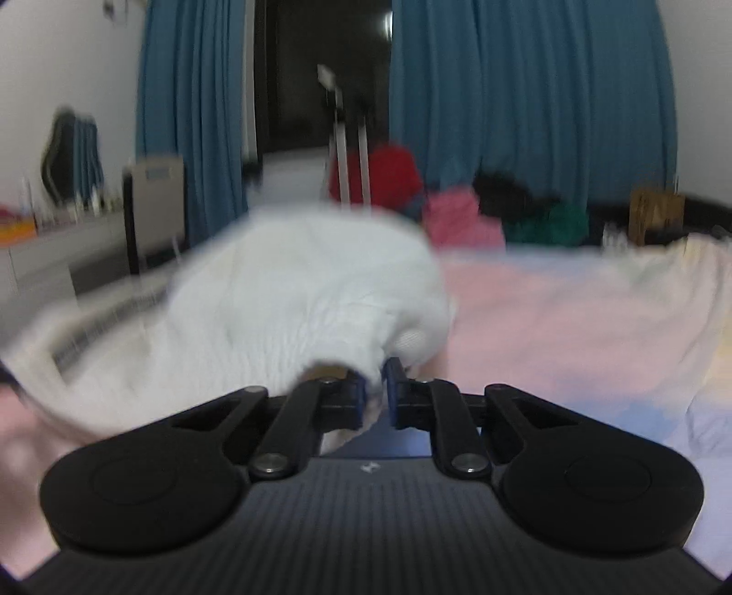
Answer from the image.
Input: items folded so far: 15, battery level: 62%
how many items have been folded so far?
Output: 15 items have been folded so far.
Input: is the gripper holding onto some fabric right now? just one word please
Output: yes
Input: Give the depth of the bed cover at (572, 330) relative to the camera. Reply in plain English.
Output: The bed cover at (572, 330) sits about 0.33 metres away.
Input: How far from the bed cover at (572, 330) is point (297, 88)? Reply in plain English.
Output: Estimated: 1.86 metres.
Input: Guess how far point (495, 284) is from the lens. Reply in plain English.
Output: That's 0.45 metres.
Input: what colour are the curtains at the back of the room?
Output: the curtains are blue.
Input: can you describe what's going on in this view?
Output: a black two-fingered gripper is pinching a piece of white fabric above a surface covered in pale pink and blue cloth. behind it there's a room with long curtains, a dark window or glass door, a chair and a few piles of colourful fabric. the picture is a bit blurry.
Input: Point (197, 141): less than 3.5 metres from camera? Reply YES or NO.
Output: YES
